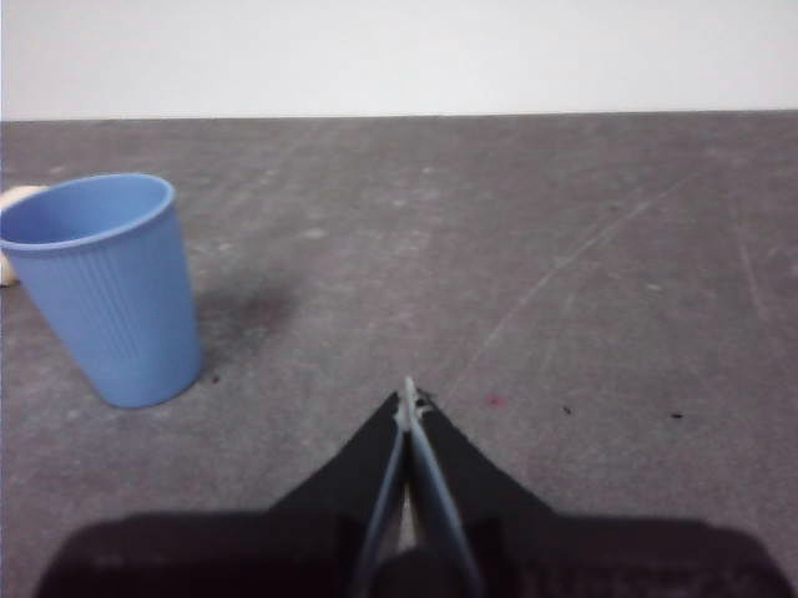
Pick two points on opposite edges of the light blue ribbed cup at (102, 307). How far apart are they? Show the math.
Real span ≈ 12.0 cm
Endpoints: (80, 180), (120, 407)
Span in the image = √((120 - 80)² + (407 - 180)²) = 230 px
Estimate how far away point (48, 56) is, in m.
0.736
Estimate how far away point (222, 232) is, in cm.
48.0
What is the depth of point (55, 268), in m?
0.241
